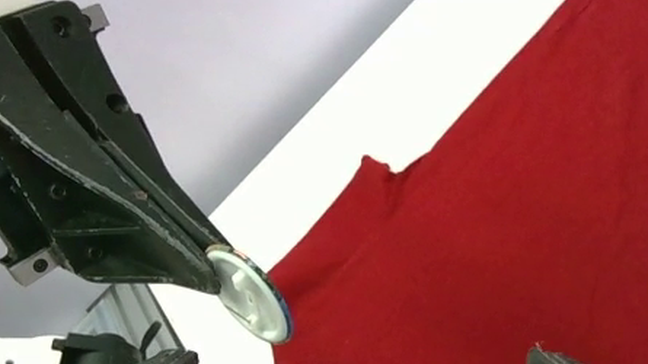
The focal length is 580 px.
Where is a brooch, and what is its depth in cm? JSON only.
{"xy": [252, 294], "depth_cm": 20.1}
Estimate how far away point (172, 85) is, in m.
0.710
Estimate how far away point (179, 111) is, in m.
0.729
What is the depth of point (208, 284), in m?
0.208
